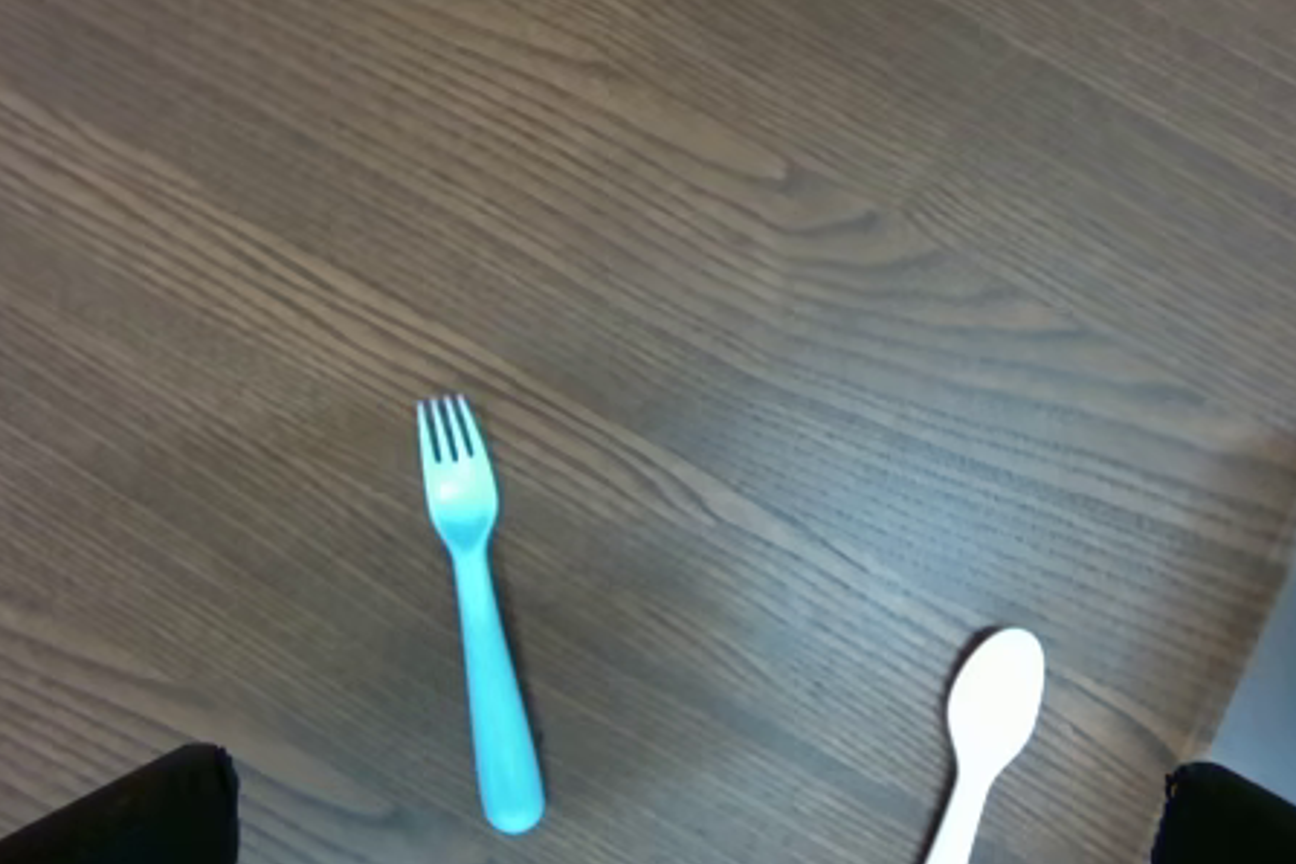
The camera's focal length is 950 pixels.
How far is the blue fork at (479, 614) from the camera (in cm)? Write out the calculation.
Physical size ≈ 15.8 cm
Edges: (446, 399), (514, 832)
Size in pixels = √((514 - 446)² + (832 - 399)²) = 438 px
Distance from the camera = focal length · physical size / size in pixels = 950 · 15.8 / 438 = 34.3 cm
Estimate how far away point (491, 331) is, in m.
0.36
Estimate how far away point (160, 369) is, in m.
0.35
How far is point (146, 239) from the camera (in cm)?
35.4
